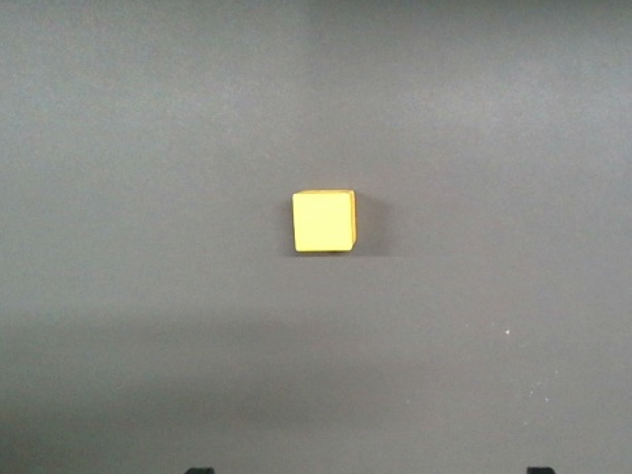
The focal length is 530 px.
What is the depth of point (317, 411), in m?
0.558
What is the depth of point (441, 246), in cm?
51.7
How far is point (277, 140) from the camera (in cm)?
49.2
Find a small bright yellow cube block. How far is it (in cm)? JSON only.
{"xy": [324, 212], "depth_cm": 45.6}
